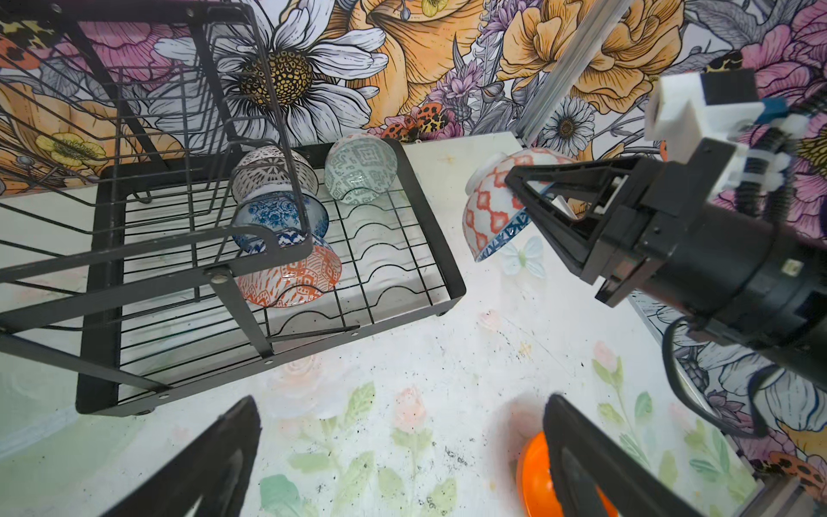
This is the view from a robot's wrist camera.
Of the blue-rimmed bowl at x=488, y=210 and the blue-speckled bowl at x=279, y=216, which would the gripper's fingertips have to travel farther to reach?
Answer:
the blue-speckled bowl
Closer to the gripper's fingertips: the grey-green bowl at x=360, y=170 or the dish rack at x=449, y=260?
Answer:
the dish rack
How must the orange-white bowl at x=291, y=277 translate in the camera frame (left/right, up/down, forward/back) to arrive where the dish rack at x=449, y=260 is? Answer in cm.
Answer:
right by 21.8 cm / up by 2.1 cm / forward by 1.9 cm
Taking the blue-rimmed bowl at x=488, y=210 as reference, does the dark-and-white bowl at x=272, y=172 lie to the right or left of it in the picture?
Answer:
left
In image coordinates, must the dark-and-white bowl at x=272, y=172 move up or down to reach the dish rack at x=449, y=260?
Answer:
down
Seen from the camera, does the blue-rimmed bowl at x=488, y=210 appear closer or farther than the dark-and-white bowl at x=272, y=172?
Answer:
closer
